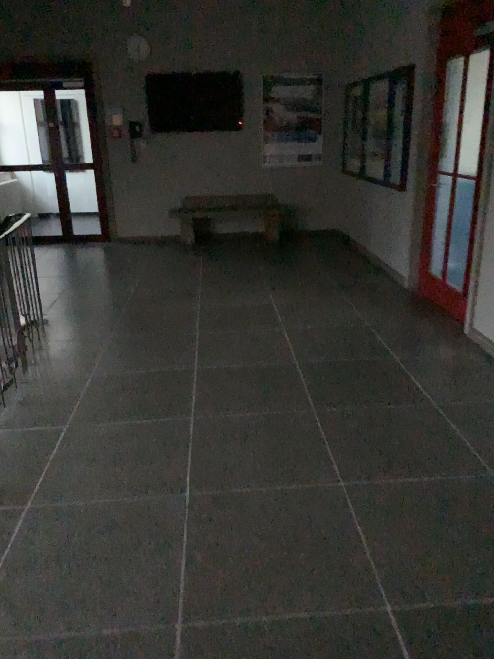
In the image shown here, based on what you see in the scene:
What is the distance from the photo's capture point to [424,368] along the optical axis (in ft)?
11.6

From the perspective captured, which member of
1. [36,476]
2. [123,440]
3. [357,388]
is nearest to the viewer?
[36,476]

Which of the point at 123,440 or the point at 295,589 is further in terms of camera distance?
the point at 123,440

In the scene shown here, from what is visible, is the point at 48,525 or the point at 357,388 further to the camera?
the point at 357,388

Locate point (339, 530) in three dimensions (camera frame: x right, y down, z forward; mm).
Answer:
(368, 816, 2145)

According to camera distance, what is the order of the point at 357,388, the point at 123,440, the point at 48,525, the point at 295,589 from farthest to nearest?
the point at 357,388 → the point at 123,440 → the point at 48,525 → the point at 295,589

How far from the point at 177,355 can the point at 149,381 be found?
0.42 m

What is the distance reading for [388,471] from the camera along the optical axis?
2.51m

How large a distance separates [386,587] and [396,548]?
7.7 inches

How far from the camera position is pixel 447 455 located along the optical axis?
2.61 m

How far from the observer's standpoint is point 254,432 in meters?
2.86

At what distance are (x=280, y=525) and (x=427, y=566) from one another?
56cm

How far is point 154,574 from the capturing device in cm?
197

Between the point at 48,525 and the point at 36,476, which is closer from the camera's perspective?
the point at 48,525

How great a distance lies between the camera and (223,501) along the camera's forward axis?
2336 millimetres

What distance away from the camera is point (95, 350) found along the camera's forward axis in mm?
4004

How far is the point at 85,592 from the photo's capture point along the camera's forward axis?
190 centimetres

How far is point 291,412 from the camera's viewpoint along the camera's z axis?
3053 millimetres

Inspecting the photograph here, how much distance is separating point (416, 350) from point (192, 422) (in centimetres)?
173

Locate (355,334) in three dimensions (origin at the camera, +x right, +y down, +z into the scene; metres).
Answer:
(0.82, 0.09, 4.10)

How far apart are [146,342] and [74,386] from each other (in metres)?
0.78

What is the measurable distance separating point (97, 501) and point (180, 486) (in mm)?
359

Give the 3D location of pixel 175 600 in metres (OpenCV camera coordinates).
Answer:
(-0.24, 0.94, 1.86)
